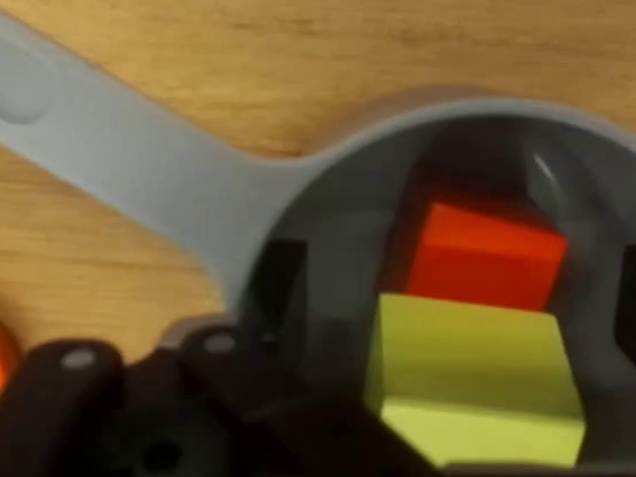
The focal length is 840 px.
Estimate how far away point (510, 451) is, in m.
0.14
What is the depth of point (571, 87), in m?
0.20
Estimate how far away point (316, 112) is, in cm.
19.6
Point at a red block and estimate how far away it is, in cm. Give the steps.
Pixel: (487, 258)
Opposite edges: (416, 244), (555, 282)
Size in pixels = √((555 − 416)² + (282 − 244)²) = 144 px
True size ≈ 2.9 cm
Distance from the camera = focal length × true size / size in pixels = 840 × 2.9 / 144 = 16.9 cm
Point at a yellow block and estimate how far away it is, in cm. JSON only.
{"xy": [476, 375], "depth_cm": 15.1}
